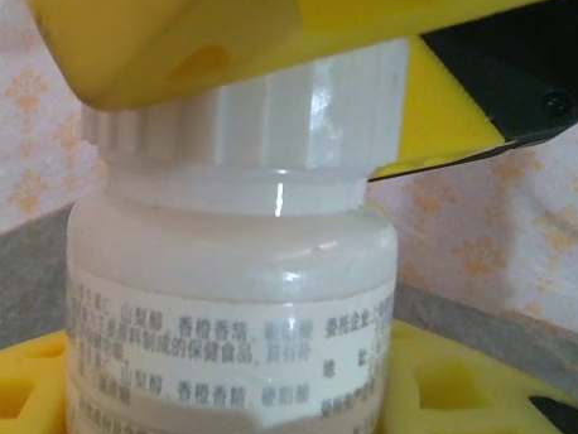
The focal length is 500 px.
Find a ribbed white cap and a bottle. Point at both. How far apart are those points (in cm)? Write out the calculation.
Ribbed white cap: pixel (327, 112), depth ≈ 5.6 cm
Bottle: pixel (231, 256), depth ≈ 5.4 cm
Offset in the image plane ≈ 1.9 cm
Depth offset = 5.6 - 5.4 = 0.2 cm
Distance = √(offset in the image plane² + depth offset²) = √(1.9² + 0.2²) = 1.9 cm
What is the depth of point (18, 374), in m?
0.07
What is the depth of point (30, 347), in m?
0.08
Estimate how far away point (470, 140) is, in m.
0.11
